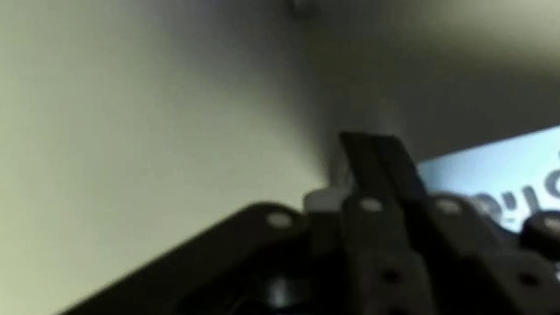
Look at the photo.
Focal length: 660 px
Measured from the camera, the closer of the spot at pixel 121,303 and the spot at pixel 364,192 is the spot at pixel 121,303.
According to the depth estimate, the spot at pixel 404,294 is 9.6cm from the camera.
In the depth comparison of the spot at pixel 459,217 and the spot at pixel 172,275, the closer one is the spot at pixel 172,275.
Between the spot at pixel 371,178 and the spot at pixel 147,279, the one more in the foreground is the spot at pixel 147,279.
